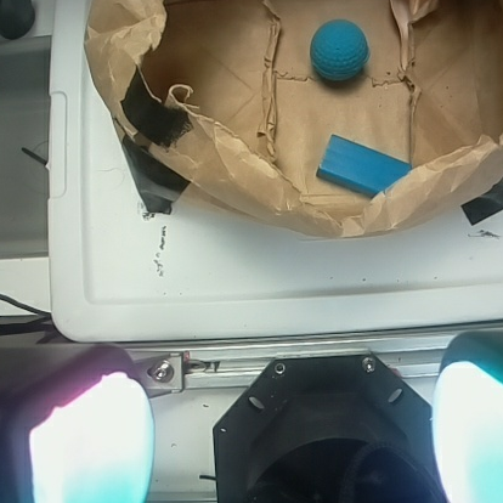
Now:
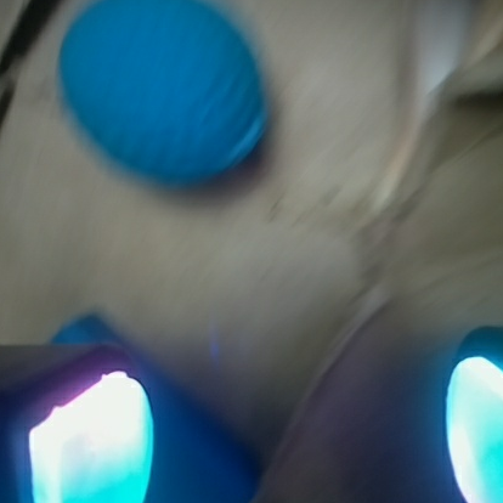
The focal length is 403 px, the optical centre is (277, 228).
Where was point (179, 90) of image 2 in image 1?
[350, 44]
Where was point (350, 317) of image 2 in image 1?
[412, 104]
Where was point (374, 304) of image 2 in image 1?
[417, 95]
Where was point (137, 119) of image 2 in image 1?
[343, 54]
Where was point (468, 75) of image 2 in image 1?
[414, 19]
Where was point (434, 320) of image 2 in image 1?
[437, 93]
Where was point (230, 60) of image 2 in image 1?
[358, 33]
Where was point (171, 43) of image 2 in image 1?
[344, 34]
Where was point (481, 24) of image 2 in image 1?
[411, 5]
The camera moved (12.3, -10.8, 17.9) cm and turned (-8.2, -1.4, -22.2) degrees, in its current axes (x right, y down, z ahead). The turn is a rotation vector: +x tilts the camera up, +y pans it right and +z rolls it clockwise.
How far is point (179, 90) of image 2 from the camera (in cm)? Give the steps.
Match in image 1: (350, 44)
Lens distortion: small
Without the rotation = (350, 44) rotated by (8.2, 1.4, 22.2) degrees = (447, 17)
Shift in x = 447 - 179 = 268 px
Pixels from centre = 447 - 277 = 170 px
Depth = (focal length · move right - pixels from centre · move ahead) / shift = (403 · 12.3 - 170 · 17.9) / 268 = (4956.9 - 3043) / 268 = 1913.9 / 268 = 7.1 cm
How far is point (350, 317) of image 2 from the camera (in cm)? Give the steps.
Match in image 1: (412, 104)
Lens distortion: small
Without the rotation = (412, 104) rotated by (8.2, 1.4, 22.2) degrees = (480, 105)
Shift in y = 105 - 317 = -212 px
Pixels from centre = 105 - 228 = -123 px
Depth = (focal length · move down - pixels from centre · move ahead) / shift = (403 · (-10.8) - (-123) · 17.9) / (-212) = (-4352.4 - (-2201.7)) / (-212) = -2150.7 / (-212) = 10.1 cm
